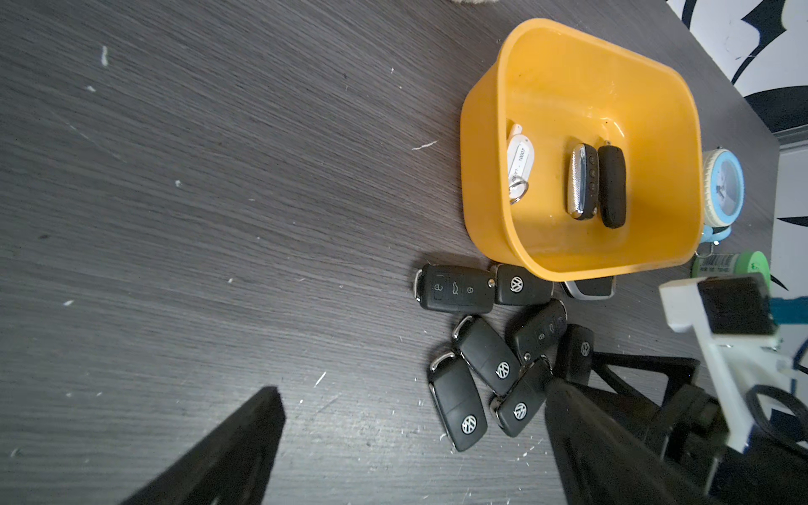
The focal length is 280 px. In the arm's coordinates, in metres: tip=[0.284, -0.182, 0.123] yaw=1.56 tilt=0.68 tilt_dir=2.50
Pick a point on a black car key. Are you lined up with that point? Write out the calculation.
Black car key: pixel (453, 388)
Spot straight below the gripper: (342, 333)
Offset right in the image ≈ 0.079 m
Offset up in the image ≈ -0.042 m
Image right, in the arm's axes = (cos(yaw), sin(yaw)) = (cos(1.56), sin(1.56)) = (0.011, 1.000)
Image up, in the arm's axes = (-sin(yaw), cos(yaw)) = (-1.000, 0.011)
Move = offset right × image right + offset up × image up = 0.079 × (0.011, 1.000) + (-0.042) × (-1.000, 0.011) = (0.043, 0.079) m
Goal = tip + move = (0.284, -0.182) + (0.043, 0.079) = (0.327, -0.103) m
Length of the move = √(0.043² + 0.079²) = 0.090 m
Lined up (within 0.02 m)? 0.090 ≥ 0.02, so no
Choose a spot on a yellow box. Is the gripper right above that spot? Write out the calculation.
Yellow box: pixel (568, 85)
Spot straight below the gripper: (342, 333)
Offset right in the image ≈ 0.198 m
Offset up in the image ≈ 0.198 m
Image right, in the arm's axes = (cos(yaw), sin(yaw)) = (cos(1.56), sin(1.56)) = (0.011, 1.000)
Image up, in the arm's axes = (-sin(yaw), cos(yaw)) = (-1.000, 0.011)
Move = offset right × image right + offset up × image up = 0.198 × (0.011, 1.000) + 0.198 × (-1.000, 0.011) = (-0.196, 0.200) m
Goal = tip + move = (0.284, -0.182) + (-0.196, 0.200) = (0.088, 0.018) m
Length of the move = √((-0.196)² + 0.200²) = 0.280 m
Lined up (within 0.02 m)? 0.280 ≥ 0.02, so no
